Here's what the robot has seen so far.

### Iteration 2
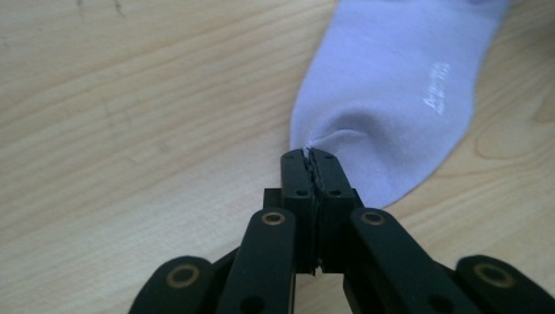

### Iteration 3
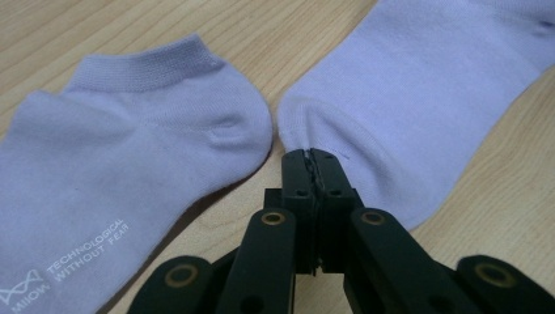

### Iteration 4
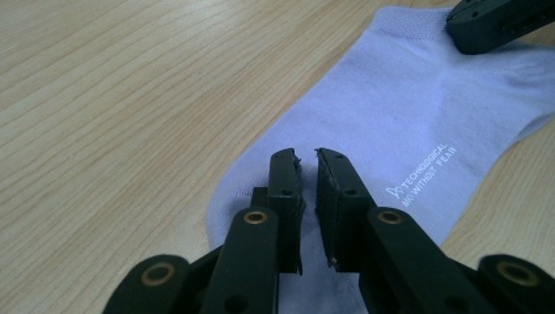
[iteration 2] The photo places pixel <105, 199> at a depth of 13.1 cm.
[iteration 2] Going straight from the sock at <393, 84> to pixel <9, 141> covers 19.5 cm.
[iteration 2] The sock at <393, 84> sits 14.6 cm from the camera.
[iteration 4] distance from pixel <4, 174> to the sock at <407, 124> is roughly 17.4 cm
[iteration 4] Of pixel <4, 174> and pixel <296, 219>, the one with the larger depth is pixel <4, 174>.
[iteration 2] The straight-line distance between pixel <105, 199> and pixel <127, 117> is 4.3 cm.
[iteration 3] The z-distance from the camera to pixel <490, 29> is 13.5 cm.
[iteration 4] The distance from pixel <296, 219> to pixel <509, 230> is 10.1 cm.
